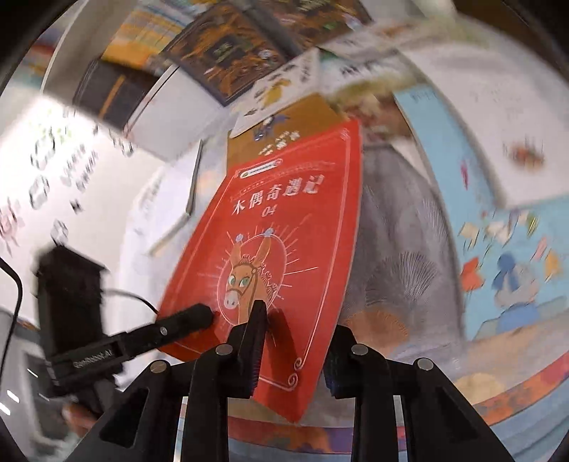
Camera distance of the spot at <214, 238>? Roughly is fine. 0.20 m
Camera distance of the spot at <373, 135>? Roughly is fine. 0.17 m
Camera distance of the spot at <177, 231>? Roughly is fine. 0.34 m
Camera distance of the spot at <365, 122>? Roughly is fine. 0.18 m
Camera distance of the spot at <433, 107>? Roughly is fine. 0.13 m
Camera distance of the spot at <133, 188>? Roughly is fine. 1.54 m
